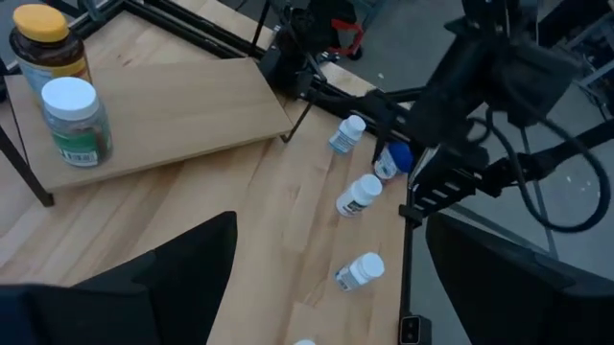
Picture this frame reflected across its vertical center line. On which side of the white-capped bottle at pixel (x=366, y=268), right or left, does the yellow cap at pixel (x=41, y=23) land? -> right
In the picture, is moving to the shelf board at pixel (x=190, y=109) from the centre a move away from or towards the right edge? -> away from
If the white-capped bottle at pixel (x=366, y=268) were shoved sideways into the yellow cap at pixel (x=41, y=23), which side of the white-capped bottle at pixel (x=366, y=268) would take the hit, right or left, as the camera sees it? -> left
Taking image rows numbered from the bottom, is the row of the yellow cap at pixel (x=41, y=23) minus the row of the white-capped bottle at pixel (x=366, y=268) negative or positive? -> positive
